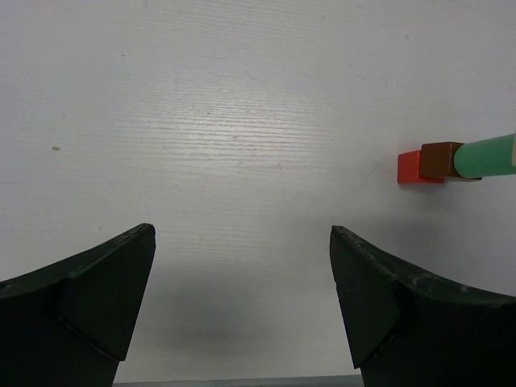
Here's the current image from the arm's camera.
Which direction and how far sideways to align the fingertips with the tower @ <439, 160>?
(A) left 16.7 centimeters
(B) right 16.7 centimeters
B
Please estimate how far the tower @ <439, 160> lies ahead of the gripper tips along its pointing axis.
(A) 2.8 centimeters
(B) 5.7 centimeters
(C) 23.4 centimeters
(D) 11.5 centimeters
D
